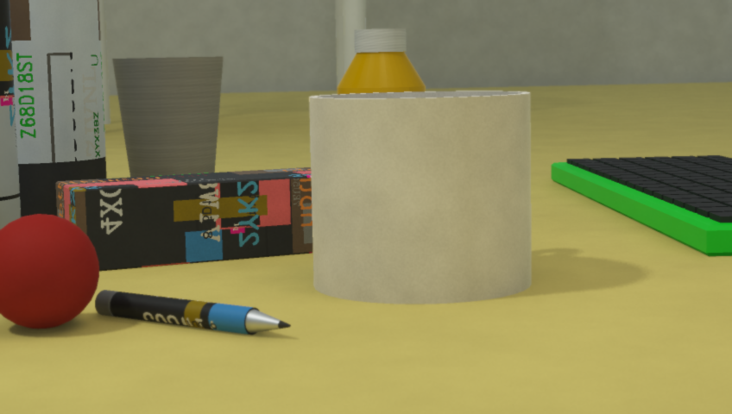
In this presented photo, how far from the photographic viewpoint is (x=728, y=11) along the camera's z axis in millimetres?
3814

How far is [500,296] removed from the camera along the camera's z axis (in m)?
0.48

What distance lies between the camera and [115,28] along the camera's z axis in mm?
3731

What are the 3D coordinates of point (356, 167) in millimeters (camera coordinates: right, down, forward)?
(-4, -15, 474)

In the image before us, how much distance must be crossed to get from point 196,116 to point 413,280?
33.3 centimetres

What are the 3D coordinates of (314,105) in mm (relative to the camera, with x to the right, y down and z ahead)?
(-20, -39, 492)

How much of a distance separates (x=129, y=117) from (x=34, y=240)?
35.5cm

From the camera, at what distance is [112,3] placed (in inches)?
146.53

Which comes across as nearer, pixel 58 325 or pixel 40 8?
pixel 58 325

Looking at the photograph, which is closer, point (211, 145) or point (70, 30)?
point (70, 30)

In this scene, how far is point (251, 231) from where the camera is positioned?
587 mm

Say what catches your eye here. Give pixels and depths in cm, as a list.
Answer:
- mug [421, 196]: 46.7 cm
- pen [186, 312]: 43.4 cm

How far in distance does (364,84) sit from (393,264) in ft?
0.86

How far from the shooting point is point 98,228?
1.833ft

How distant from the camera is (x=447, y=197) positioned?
18.39 inches

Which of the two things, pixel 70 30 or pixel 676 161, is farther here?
pixel 676 161

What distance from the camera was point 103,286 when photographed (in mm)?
522

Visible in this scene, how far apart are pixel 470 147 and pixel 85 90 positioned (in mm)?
289
